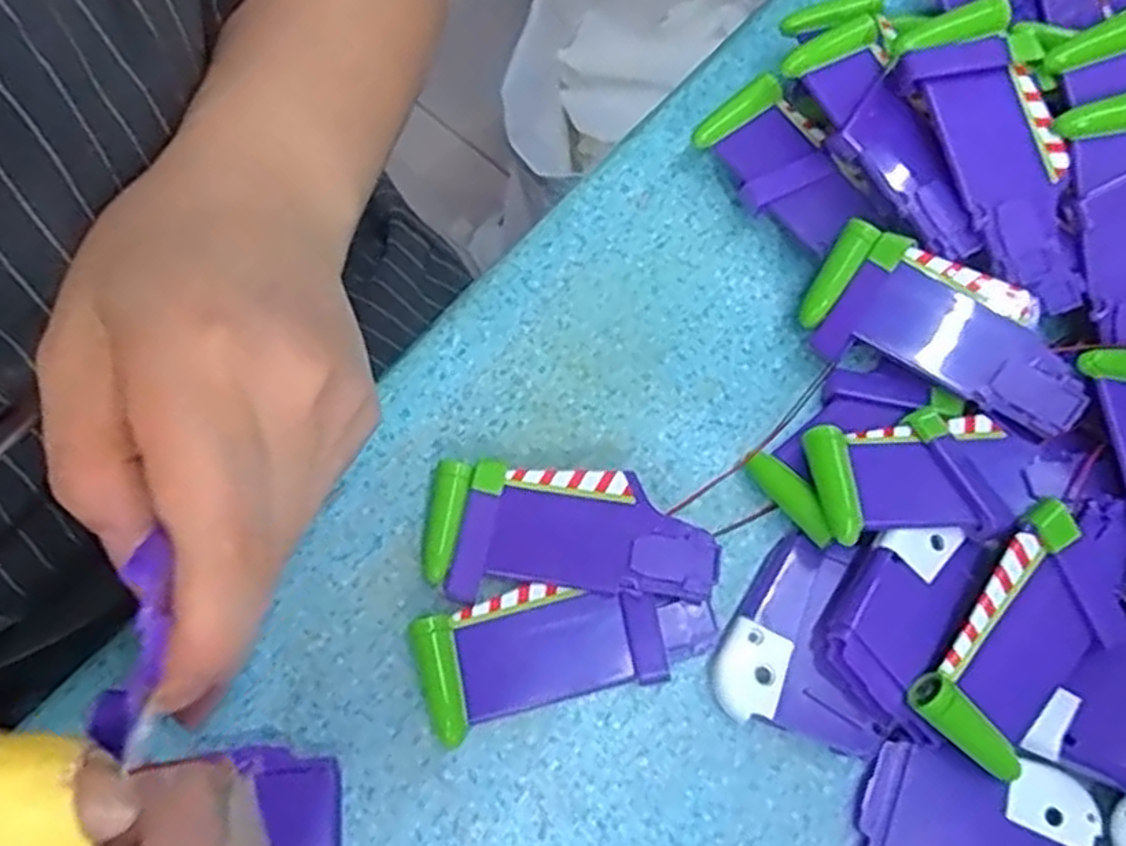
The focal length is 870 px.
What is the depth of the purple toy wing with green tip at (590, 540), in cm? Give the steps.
Edges: (422, 542), (717, 544)
Physical size ≈ 9.3 cm
Size in pixels = √((717 − 422)² + (544 − 542)²) = 295 px
Distance = focal length × physical size / size in pixels = 870 × 9.3 / 295 = 27.4 cm
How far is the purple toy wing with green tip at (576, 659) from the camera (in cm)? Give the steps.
Edges: (427, 711), (710, 605)
Physical size ≈ 9.2 cm
Size in pixels = √((710 − 427)² + (711 − 605)²) = 302 px
Distance = focal length × physical size / size in pixels = 870 × 9.2 / 302 = 26.5 cm
